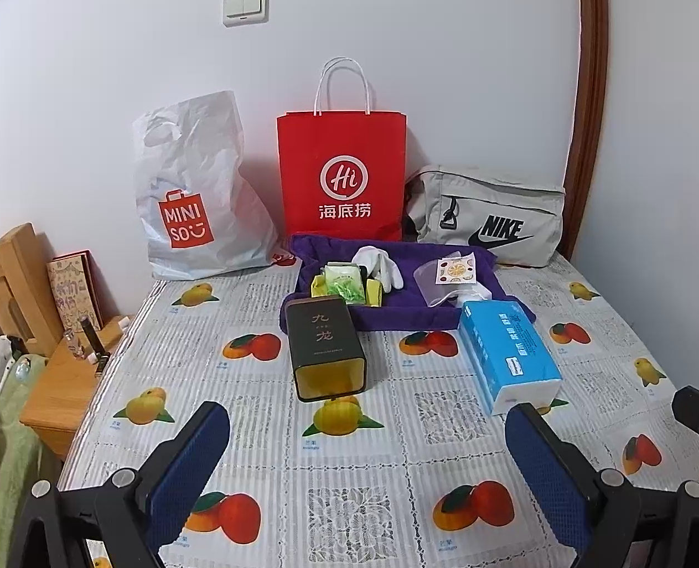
The counter at (x=350, y=505) lies at a distance from the white glove at (x=380, y=264) of about 36.1 cm.
Comparing the point at (x=155, y=292) with the blue tissue pack at (x=509, y=351), the object at greater depth is the point at (x=155, y=292).
The distance separating the point at (x=155, y=292) and the blue tissue pack at (x=509, y=351) is roughly 59.5 cm.
The depth at the counter at (x=350, y=505) is 27.1 cm.
Depth-wise, of the point at (x=450, y=72) and the point at (x=361, y=528), the nearer is the point at (x=361, y=528).
Of the point at (x=118, y=243) and the white glove at (x=380, y=264), the lower depth value goes to the white glove at (x=380, y=264).
